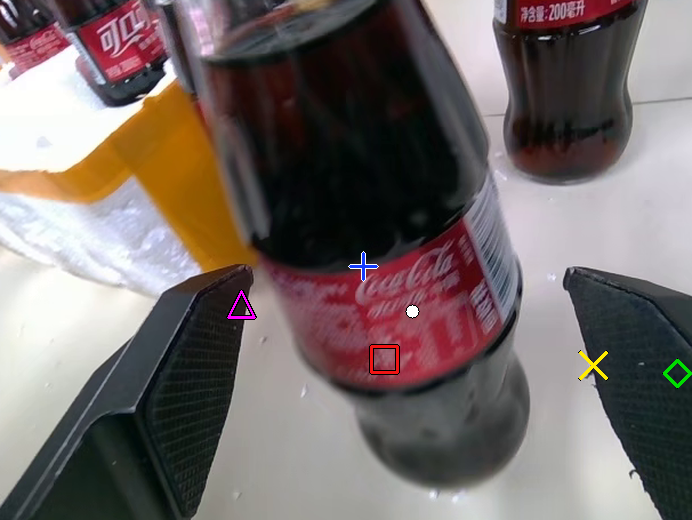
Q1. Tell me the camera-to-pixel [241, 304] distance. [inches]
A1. 3.6 in

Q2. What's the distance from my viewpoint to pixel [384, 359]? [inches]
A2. 3.6 in

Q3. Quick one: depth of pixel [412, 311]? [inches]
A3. 3.3 in

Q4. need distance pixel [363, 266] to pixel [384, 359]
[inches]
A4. 0.9 in

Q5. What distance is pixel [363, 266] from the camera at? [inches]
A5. 3.1 in

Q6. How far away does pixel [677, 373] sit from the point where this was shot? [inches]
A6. 2.7 in

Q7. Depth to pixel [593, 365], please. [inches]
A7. 3.7 in

